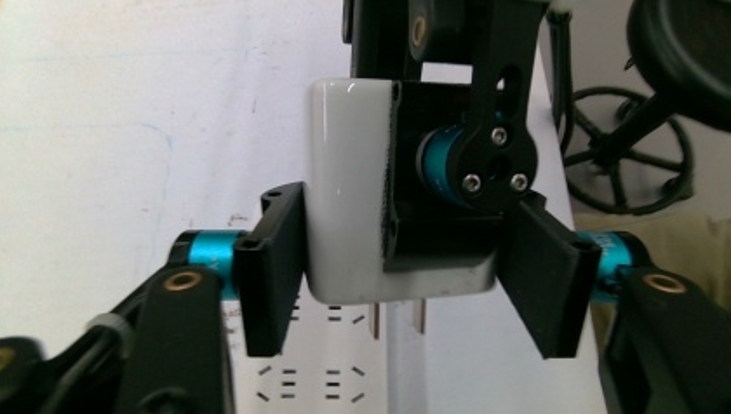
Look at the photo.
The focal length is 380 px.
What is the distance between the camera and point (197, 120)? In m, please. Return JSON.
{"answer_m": 0.307}
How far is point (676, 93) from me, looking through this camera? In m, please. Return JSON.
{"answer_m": 0.538}
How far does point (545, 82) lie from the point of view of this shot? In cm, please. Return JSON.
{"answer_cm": 30.4}
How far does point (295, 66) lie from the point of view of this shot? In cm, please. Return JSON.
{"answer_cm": 31.9}
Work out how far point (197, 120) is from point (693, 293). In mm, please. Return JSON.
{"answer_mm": 321}
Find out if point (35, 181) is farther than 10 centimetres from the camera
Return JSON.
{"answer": true}
